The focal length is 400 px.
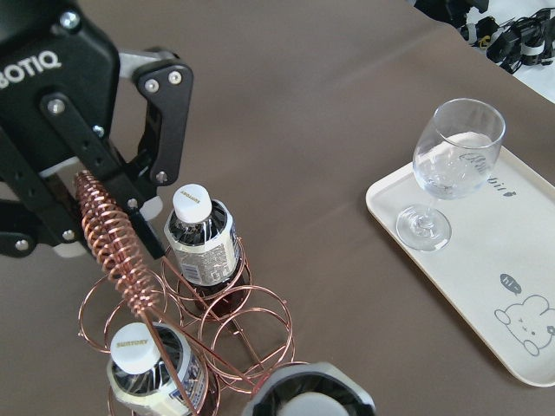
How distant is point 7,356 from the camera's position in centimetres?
48.7

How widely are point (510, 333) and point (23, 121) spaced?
49.4 cm

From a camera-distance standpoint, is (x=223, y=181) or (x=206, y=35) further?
(x=206, y=35)

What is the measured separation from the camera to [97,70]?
0.161m

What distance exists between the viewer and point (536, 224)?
517 millimetres

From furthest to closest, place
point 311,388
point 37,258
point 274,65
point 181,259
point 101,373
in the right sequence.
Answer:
point 274,65 → point 37,258 → point 101,373 → point 181,259 → point 311,388

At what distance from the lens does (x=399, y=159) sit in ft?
1.948

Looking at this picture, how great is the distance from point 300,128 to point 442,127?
295 millimetres

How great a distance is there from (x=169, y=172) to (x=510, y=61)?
0.822 meters

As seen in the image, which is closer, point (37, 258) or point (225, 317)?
point (225, 317)

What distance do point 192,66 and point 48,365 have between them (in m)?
0.544

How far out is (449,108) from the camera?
379 millimetres

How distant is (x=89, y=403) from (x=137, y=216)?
0.361m

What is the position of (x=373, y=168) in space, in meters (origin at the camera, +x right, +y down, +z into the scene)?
(0.139, -0.056, 0.590)

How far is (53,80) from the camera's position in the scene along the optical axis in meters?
0.158

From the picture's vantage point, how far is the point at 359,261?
51.3cm

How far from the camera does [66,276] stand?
540 millimetres

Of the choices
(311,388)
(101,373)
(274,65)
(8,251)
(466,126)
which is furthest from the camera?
(274,65)

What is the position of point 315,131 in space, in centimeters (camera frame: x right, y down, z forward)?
(5.8, -12.0, 63.9)

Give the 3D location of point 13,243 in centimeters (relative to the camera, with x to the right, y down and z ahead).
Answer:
(-12.8, 1.8, 19.4)

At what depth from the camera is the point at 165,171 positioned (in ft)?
0.628

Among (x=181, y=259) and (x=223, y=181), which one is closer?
(x=181, y=259)

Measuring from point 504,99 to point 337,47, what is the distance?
0.300 meters
